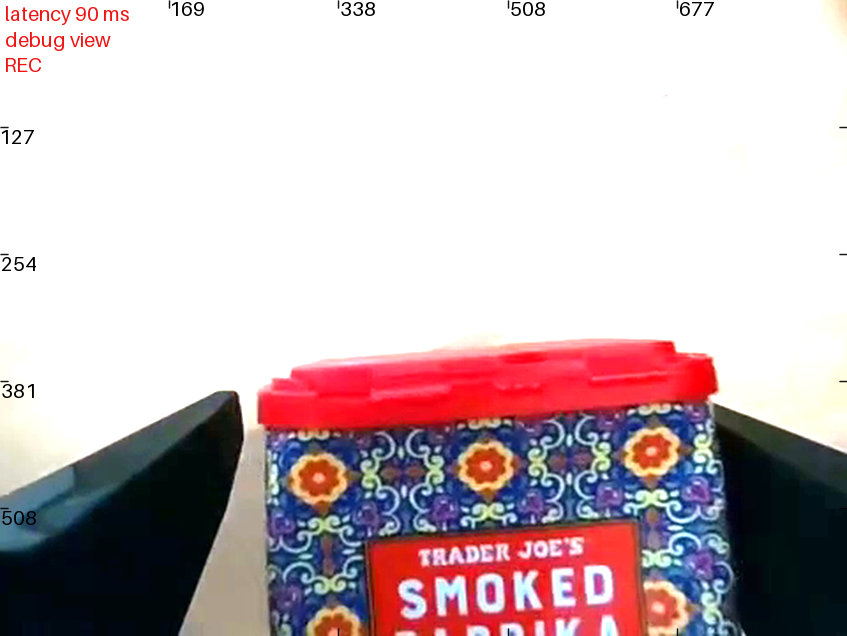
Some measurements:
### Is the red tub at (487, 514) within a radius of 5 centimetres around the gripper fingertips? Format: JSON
{"result": true}

